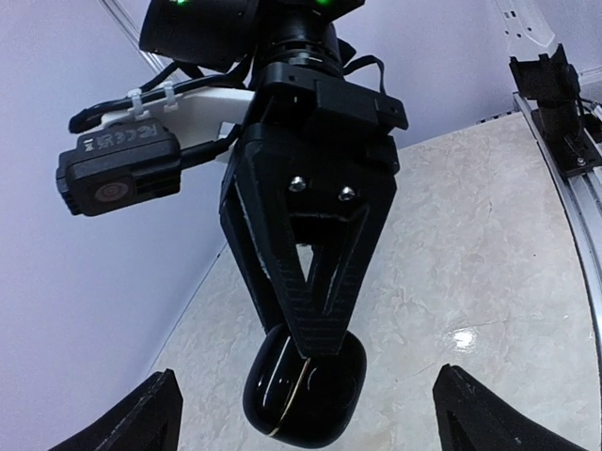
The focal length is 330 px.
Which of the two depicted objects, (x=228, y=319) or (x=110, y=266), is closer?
(x=228, y=319)

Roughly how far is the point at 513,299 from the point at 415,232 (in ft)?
0.617

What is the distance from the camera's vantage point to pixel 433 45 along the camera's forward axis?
0.562 meters

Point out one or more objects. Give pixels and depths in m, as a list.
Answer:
- case [303, 393]: 0.110 m

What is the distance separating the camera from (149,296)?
2.175 ft

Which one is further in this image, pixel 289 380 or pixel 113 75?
pixel 113 75

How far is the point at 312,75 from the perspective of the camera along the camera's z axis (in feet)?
0.392

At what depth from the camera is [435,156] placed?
22.44 inches

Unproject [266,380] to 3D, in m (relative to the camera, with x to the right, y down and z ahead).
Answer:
(-0.013, 0.056, 0.111)

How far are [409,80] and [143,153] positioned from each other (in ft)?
2.146

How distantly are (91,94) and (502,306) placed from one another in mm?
862

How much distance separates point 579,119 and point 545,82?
97mm

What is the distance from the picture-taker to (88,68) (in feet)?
2.036

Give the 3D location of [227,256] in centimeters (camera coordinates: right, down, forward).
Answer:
(-17.3, 7.1, 75.6)

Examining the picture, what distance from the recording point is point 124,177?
0.118 m

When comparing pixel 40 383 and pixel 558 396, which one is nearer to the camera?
pixel 558 396

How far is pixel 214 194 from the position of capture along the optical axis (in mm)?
875

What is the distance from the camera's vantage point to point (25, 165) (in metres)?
0.488
